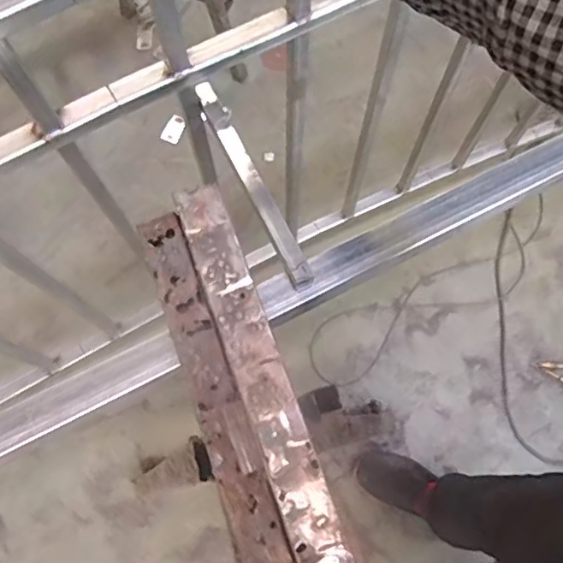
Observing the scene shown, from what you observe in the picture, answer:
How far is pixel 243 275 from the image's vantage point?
0.520 m

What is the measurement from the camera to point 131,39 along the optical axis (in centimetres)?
150.4

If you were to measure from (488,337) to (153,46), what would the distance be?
1.119 meters

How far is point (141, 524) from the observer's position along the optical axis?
116.9 cm

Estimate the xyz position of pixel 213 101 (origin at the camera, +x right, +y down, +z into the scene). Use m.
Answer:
(-0.075, -0.200, 0.634)

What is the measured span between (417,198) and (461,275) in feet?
0.674

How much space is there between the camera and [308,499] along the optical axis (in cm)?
47.1

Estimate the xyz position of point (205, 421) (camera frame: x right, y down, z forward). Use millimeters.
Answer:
(-67, 123, 504)

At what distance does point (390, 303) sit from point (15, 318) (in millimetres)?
821

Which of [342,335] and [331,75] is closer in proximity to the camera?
[342,335]

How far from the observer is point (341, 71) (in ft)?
4.561

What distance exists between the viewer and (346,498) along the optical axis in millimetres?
1174

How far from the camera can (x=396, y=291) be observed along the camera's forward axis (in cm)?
132.2

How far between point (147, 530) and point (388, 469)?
0.508 metres

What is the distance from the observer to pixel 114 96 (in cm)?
57.1

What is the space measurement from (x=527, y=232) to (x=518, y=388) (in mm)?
369

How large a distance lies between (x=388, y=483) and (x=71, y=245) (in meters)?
0.917

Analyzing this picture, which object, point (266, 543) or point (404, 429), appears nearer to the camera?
point (266, 543)

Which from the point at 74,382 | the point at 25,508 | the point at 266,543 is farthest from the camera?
the point at 25,508

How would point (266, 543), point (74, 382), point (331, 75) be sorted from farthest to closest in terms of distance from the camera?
1. point (331, 75)
2. point (74, 382)
3. point (266, 543)

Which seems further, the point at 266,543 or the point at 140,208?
the point at 140,208

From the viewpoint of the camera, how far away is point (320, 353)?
1255 mm

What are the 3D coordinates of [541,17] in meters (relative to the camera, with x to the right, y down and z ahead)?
(0.136, -0.138, 0.299)
